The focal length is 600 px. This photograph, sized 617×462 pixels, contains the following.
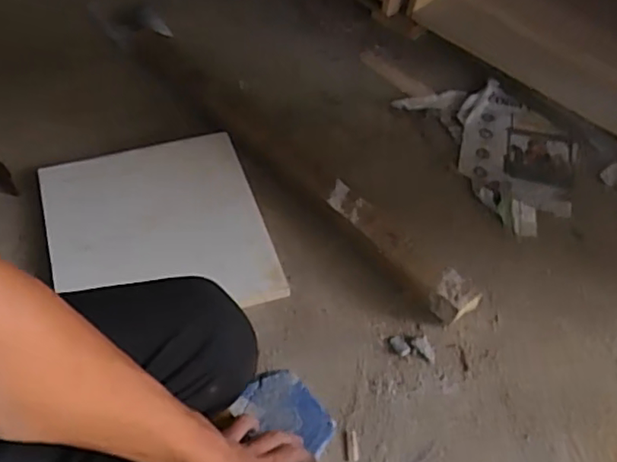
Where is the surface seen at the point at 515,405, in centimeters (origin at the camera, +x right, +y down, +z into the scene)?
(23.5, 19.9, 69.6)

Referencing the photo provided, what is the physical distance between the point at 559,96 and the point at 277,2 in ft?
1.79

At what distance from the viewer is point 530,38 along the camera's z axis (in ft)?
3.44

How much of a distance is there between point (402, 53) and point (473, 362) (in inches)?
22.90

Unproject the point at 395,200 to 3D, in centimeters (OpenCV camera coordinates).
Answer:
(12.8, -4.5, 89.0)

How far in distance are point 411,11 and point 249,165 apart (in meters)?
0.43

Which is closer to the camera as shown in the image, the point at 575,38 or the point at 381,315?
the point at 381,315

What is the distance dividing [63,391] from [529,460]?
53.5 centimetres

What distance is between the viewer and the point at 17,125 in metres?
0.93

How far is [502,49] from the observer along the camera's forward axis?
1052 millimetres

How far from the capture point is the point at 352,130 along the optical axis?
0.97m

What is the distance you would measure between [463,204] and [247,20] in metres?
0.61

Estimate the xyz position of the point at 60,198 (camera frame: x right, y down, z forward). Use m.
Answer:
(-0.339, -0.044, 0.812)

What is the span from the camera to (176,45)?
3.488ft

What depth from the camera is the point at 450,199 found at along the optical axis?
0.88 m

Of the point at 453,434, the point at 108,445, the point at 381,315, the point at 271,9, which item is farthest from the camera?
the point at 271,9

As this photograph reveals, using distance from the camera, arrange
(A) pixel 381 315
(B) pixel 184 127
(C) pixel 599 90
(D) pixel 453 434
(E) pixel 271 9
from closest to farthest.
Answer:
(D) pixel 453 434
(A) pixel 381 315
(B) pixel 184 127
(C) pixel 599 90
(E) pixel 271 9

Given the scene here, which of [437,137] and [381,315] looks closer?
[381,315]

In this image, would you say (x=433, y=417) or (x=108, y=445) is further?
(x=433, y=417)

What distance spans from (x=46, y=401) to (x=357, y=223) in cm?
53.7

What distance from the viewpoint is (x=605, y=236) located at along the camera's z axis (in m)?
0.86

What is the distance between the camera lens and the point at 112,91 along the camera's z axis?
0.95 meters

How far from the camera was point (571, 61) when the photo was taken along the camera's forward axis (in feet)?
3.38
